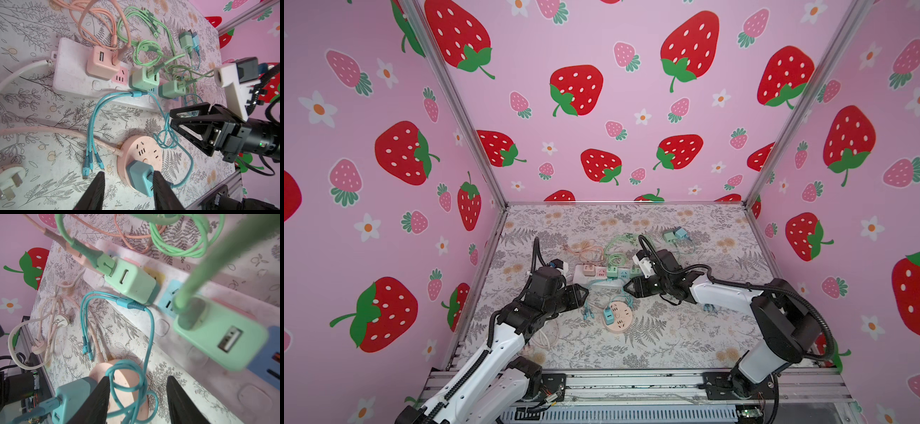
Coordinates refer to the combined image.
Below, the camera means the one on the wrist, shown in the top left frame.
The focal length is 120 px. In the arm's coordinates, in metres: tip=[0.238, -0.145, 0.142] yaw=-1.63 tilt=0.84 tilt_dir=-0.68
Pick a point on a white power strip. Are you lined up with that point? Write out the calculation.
White power strip: at (75, 72)
Spot straight below the gripper: (88, 156)
Error right in the image ≈ -0.031 m
Error up in the image ≈ 0.119 m
Image right, in the arm's axes = (cos(yaw), sin(yaw)) = (cos(-1.63), sin(-1.63)) = (-0.059, -0.998)
Image up, in the arm's axes = (-sin(yaw), cos(yaw)) = (0.998, -0.059)
Move = error right × image right + error up × image up = -0.031 × (-0.059, -0.998) + 0.119 × (0.998, -0.059) = (0.121, 0.024) m
New position = tip + move = (0.238, -0.145) + (0.121, 0.024) = (0.359, -0.121) m
Distance to move = √(0.121² + 0.024²) = 0.123 m
Lined up (within 0.02 m)? 0.123 ≥ 0.02, so no
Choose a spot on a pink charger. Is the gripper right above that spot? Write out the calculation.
Pink charger: at (101, 62)
Spot straight below the gripper: (88, 156)
Error right in the image ≈ -0.006 m (measured in the arm's xy plane; from this camera angle, the point appears right of the landing spot)
Error up in the image ≈ 0.120 m
Image right, in the arm's axes = (cos(yaw), sin(yaw)) = (cos(-1.63), sin(-1.63)) = (-0.059, -0.998)
Image up, in the arm's axes = (-sin(yaw), cos(yaw)) = (0.998, -0.059)
Move = error right × image right + error up × image up = -0.006 × (-0.059, -0.998) + 0.120 × (0.998, -0.059) = (0.120, -0.001) m
New position = tip + move = (0.238, -0.145) + (0.120, -0.001) = (0.358, -0.146) m
Distance to move = √(0.120² + (-0.001)²) = 0.120 m
Lined up (within 0.02 m)? 0.120 ≥ 0.02, so no
